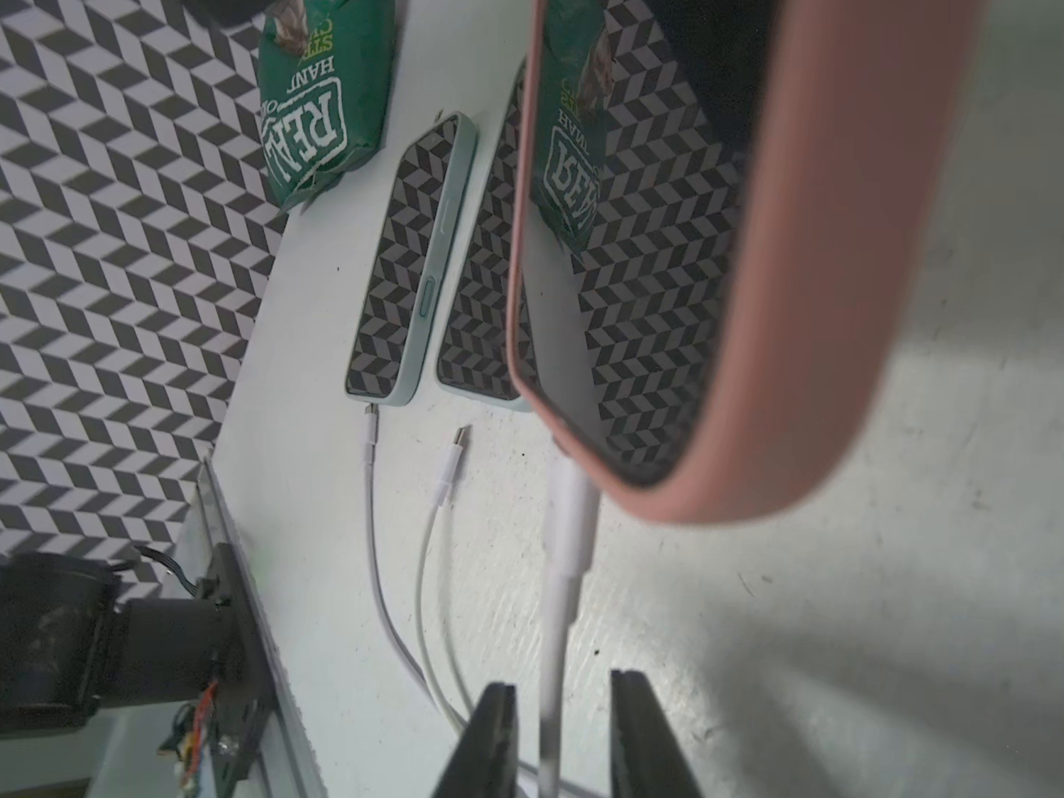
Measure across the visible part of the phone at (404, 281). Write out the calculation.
True span ≈ 14.4 cm
Edge pixels: (375, 403), (445, 116)
Span in the image = √((445 - 375)² + (403 - 116)²) = 295 px
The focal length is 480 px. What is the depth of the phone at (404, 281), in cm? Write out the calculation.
Depth = focal length · true span / span in the image = 480 · 14.4 / 295 = 23.4 cm
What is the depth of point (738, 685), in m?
0.11
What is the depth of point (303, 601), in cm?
27.1
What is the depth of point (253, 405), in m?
0.44
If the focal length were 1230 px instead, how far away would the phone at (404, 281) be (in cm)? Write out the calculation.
Depth = focal length · true span / span in the image = 1230 · 14.4 / 295 = 60.0 cm
